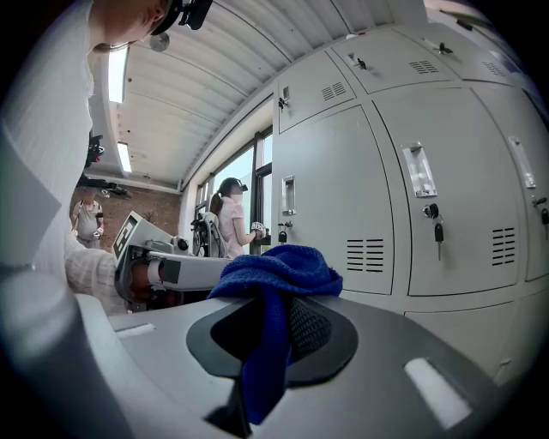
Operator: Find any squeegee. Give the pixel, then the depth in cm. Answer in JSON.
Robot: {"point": null, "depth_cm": null}
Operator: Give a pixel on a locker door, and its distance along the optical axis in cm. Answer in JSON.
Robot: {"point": [335, 198], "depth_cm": 28}
